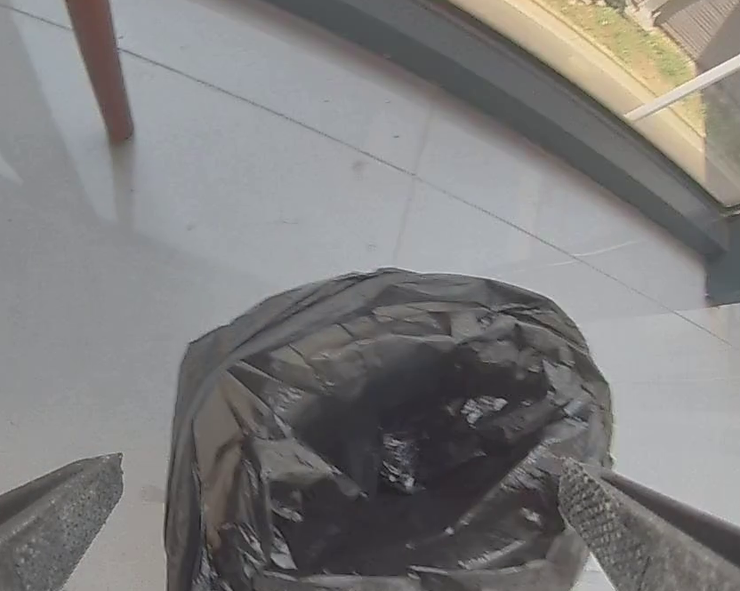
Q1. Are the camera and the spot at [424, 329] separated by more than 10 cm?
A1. yep

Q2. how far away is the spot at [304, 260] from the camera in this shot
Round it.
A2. 46 cm

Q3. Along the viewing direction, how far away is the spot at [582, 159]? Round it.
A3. 62 cm

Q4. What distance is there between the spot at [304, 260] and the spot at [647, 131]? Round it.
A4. 58 cm

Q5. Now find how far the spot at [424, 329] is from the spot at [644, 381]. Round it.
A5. 62 cm

